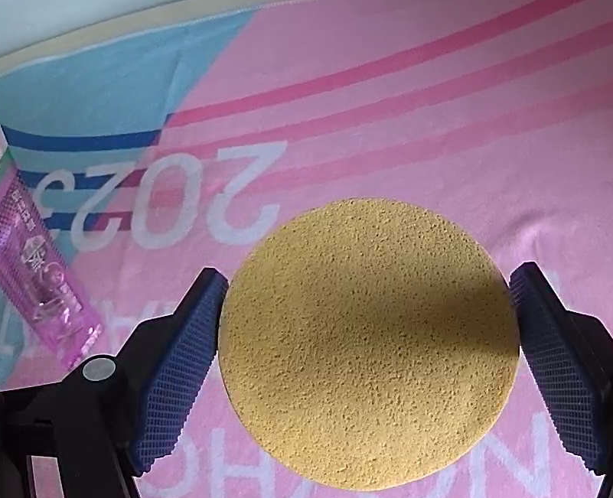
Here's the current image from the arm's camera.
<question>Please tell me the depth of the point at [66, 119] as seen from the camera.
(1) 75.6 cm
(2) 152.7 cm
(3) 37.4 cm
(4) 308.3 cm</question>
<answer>3</answer>
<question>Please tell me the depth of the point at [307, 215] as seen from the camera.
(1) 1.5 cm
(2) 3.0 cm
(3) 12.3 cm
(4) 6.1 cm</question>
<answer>3</answer>
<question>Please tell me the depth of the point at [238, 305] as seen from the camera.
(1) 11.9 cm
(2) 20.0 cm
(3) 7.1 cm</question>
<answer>1</answer>
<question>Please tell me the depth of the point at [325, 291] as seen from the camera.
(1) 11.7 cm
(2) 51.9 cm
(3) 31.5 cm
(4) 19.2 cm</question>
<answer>1</answer>
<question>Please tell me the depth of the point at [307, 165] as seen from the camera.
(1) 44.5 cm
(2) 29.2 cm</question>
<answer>2</answer>
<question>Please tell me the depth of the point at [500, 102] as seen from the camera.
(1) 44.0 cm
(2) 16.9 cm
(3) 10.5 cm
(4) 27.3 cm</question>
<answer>4</answer>
